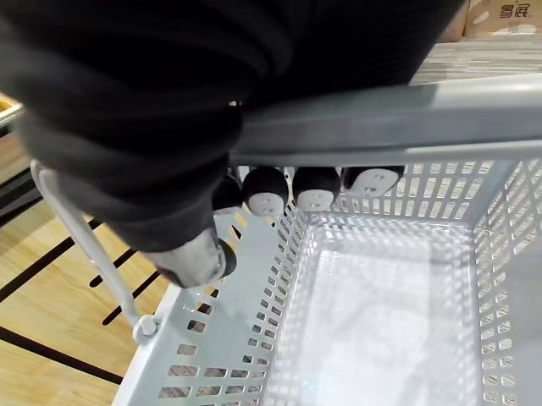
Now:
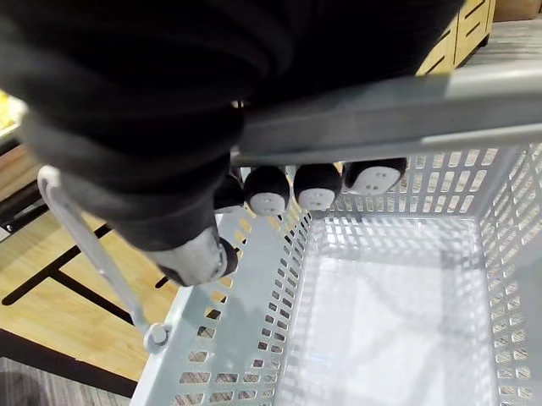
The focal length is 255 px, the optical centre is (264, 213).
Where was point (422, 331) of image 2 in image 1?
[393, 353]
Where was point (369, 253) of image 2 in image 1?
[339, 275]
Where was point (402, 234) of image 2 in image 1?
[368, 255]
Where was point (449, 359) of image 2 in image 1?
[420, 379]
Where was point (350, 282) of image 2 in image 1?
[322, 307]
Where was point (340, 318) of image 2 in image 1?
[314, 347]
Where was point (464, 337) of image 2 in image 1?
[433, 356]
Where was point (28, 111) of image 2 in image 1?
on the gripper
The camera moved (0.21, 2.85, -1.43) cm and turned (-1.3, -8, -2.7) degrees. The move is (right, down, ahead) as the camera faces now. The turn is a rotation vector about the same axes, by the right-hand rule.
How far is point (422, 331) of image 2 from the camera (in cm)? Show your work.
Match in image 1: (393, 353)
Lens distortion: small
With the camera's turn undone = (393, 353) rotated by (1.3, 8, 2.7) degrees = (432, 364)
Parallax in y = 364 - 331 = 33 px
Pixels from centre = 364 - 213 = 151 px
Depth = (focal length * move down - pixels from centre * move ahead) / parallax = (255 * 2.85 - 151 * (-1.43)) / 33 = (726.75 - (-215.93)) / 33 = 942.68 / 33 = 28.6 cm
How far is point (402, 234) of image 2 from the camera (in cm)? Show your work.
Match in image 1: (368, 255)
Lens distortion: small
With the camera's turn undone = (368, 255) rotated by (1.3, 8, 2.7) degrees = (410, 258)
Parallax in y = 258 - 234 = 24 px
Pixels from centre = 258 - 213 = 45 px
Depth = (focal length * move down - pixels from centre * move ahead) / parallax = (255 * 2.85 - 45 * (-1.43)) / 24 = (726.75 - (-64.35)) / 24 = 791.1 / 24 = 33.0 cm
